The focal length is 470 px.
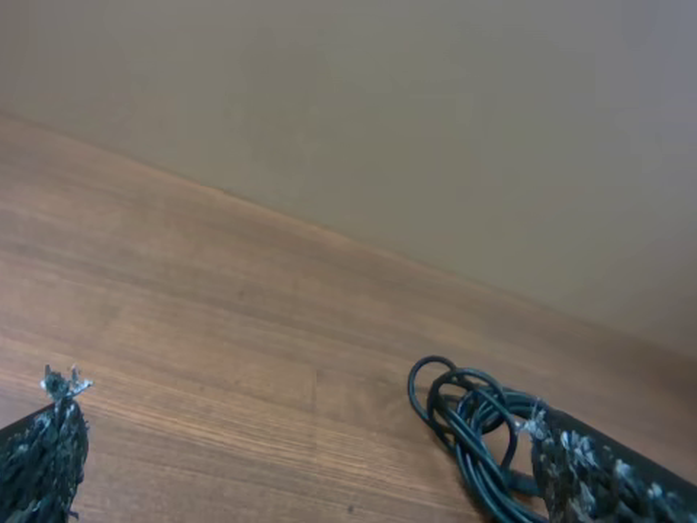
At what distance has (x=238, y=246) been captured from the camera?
502mm

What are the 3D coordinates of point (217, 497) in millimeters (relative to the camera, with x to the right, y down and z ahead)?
(-74, 133, 260)

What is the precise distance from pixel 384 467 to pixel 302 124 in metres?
0.402

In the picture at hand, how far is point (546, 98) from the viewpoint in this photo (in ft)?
1.882

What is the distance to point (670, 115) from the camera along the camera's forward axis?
591 millimetres

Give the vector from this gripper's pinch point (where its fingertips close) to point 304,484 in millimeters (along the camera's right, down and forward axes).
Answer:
(-21, 105, 196)

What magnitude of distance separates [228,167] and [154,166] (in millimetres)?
93

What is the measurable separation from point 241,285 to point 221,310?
49 mm

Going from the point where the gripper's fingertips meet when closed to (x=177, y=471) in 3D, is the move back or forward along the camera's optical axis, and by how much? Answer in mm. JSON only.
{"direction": "forward", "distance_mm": 168}

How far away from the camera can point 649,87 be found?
1.883ft

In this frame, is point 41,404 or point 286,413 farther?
point 286,413

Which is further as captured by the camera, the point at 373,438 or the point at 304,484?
the point at 373,438

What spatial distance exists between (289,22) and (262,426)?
0.428 meters

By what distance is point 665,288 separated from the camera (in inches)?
28.12

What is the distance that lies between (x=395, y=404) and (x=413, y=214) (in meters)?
0.309

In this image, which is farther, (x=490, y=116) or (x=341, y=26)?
(x=490, y=116)

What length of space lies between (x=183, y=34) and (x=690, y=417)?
0.757 meters

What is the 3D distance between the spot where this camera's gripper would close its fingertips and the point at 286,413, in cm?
25.3

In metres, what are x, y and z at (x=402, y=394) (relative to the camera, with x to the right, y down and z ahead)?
(0.046, 0.114, 0.407)

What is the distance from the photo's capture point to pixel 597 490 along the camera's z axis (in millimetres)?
79

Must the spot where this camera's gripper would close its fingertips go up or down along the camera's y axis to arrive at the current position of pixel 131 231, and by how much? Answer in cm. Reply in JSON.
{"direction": "up", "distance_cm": 6.3}

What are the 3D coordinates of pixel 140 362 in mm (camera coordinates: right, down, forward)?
(-144, 70, 316)

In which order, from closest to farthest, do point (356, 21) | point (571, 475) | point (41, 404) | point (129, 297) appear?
point (571, 475), point (41, 404), point (129, 297), point (356, 21)

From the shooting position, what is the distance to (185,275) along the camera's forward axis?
42.0 centimetres

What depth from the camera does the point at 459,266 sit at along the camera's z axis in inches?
26.78

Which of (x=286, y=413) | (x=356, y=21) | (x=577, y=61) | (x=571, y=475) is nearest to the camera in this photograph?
(x=571, y=475)

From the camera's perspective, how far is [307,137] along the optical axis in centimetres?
58.1
